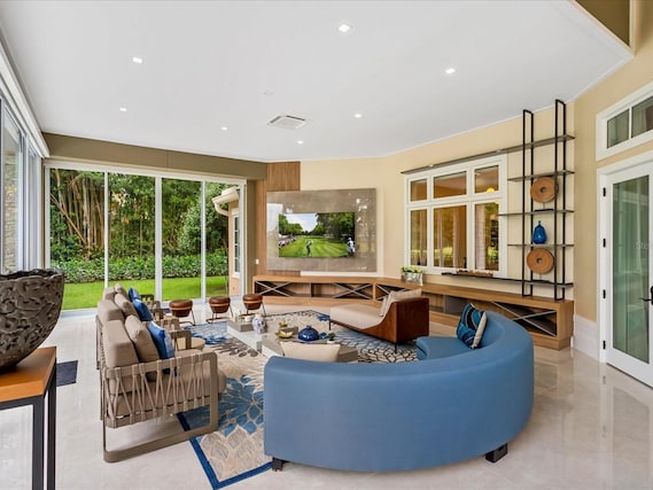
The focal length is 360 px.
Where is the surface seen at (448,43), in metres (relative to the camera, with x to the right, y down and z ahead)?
(1.16, -1.95, 3.50)

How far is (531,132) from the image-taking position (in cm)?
539

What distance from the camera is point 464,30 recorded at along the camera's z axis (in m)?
3.31

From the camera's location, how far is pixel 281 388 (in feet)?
7.27

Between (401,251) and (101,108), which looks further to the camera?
(401,251)

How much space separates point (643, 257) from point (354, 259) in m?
5.04

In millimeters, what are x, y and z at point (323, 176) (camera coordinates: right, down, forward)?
(-95, -1611, 8362)

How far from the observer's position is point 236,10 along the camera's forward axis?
116 inches

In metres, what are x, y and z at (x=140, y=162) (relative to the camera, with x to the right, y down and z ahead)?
(-3.70, -1.64, 6.96)

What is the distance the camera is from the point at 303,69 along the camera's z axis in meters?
3.99

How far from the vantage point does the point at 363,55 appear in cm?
371

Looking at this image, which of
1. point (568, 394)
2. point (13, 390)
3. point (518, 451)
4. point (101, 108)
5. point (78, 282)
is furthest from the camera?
point (78, 282)

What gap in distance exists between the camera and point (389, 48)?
3581mm

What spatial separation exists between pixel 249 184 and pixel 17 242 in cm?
476

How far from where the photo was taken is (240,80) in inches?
167

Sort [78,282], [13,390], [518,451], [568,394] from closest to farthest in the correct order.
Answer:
[13,390]
[518,451]
[568,394]
[78,282]

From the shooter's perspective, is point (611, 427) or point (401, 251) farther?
point (401, 251)

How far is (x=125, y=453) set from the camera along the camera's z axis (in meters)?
2.41

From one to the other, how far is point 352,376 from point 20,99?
4.86 m

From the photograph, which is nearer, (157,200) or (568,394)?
(568,394)

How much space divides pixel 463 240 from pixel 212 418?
527 cm

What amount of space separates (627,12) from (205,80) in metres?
4.54

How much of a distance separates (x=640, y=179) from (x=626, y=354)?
1.92 metres
